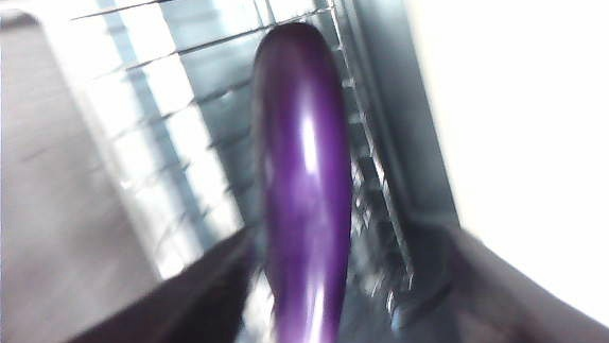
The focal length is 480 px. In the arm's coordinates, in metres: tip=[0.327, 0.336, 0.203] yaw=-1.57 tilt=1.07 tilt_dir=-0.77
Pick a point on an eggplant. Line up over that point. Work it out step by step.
Eggplant: at (301, 190)
Spot straight below the gripper: (48, 255)
Error right in the picture ≈ 0.057 m
Error up in the picture ≈ 0.029 m
Picture right, in the arm's axes = (cos(yaw), sin(yaw)) = (cos(-1.57), sin(-1.57)) = (0.001, -1.000)
Picture up, in the arm's axes = (-sin(yaw), cos(yaw)) = (1.000, 0.001)
Move = error right × picture right + error up × picture up = 0.057 × (0.001, -1.000) + 0.029 × (1.000, 0.001) = (0.029, -0.057) m
New position = tip + move = (0.327, 0.336) + (0.029, -0.057) = (0.356, 0.279) m
Length of the move = √(0.029² + (-0.057)²) = 0.064 m
Already lined up (within 0.02 m)? 0.064 ≥ 0.02, so no
